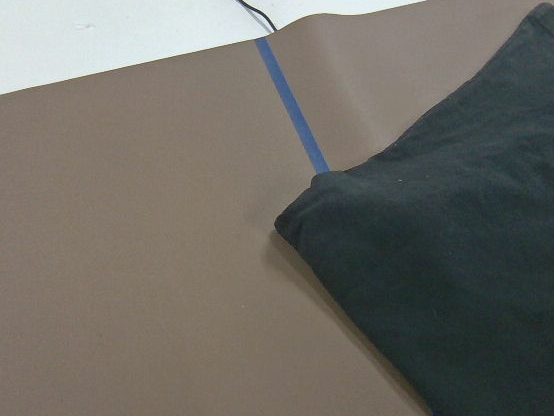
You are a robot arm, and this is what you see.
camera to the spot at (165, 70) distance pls The spot at (165, 70) has a depth from the camera of 15 in.
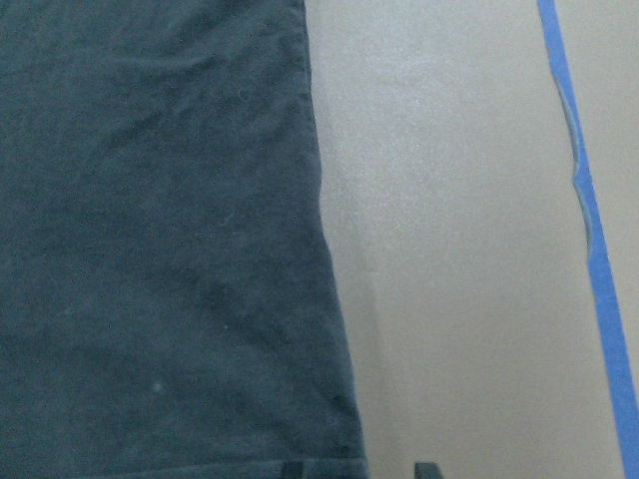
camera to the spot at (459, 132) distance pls The spot at (459, 132) has a depth from the camera of 9 in.
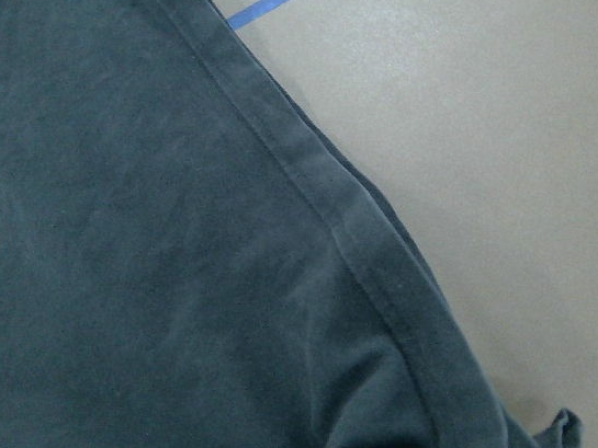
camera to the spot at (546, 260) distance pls The spot at (546, 260) has a depth from the camera of 8 in.
